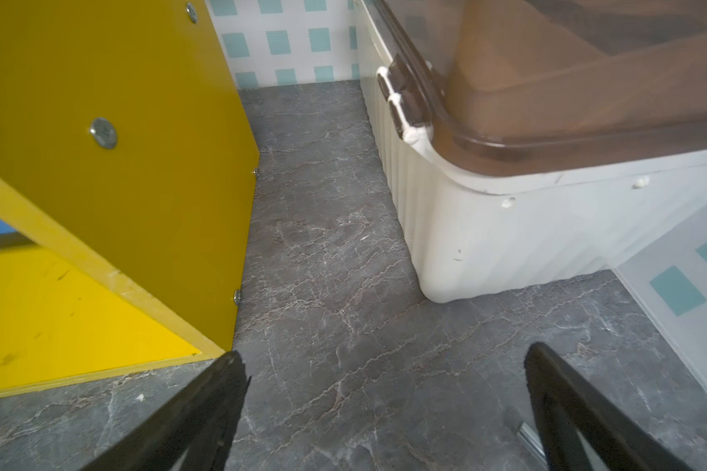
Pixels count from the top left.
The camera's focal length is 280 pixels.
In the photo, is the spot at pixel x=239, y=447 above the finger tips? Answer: no
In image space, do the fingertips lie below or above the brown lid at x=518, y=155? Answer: below
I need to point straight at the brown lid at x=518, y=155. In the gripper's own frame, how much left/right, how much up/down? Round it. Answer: 5 cm right; 6 cm up
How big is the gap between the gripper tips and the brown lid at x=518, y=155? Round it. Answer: 9 cm
